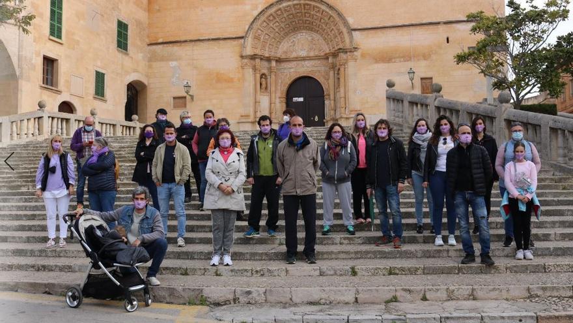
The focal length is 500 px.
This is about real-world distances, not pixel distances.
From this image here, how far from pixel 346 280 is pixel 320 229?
2.26 meters

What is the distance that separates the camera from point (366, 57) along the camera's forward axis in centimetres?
2447

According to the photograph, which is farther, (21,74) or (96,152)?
(21,74)

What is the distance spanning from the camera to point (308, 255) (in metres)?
7.07

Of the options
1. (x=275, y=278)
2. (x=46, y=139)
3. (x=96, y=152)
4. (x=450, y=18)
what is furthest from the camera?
(x=450, y=18)

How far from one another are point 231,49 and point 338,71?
18.5 feet

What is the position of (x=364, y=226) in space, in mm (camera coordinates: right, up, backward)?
(1336, -1097, -8516)

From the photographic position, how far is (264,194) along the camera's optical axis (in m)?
8.30

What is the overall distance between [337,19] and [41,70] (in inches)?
540

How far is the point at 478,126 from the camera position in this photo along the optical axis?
7.89 m

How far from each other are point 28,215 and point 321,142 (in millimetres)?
7896

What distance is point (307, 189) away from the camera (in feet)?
23.6

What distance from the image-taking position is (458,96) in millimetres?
23297

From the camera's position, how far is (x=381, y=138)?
8008mm

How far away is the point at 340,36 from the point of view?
25016 millimetres

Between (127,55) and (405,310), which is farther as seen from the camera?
(127,55)

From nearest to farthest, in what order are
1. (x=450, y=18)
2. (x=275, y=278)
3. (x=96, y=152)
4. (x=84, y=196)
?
(x=275, y=278)
(x=96, y=152)
(x=84, y=196)
(x=450, y=18)

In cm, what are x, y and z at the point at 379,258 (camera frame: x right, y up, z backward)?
(136, -141, -732)

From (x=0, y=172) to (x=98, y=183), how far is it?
7.12 m

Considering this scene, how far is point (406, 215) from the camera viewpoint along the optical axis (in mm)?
9172

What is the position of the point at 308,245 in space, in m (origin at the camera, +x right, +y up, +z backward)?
(0.31, -1.19, -7.09)

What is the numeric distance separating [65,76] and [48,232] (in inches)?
601

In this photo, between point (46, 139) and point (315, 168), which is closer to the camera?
point (315, 168)
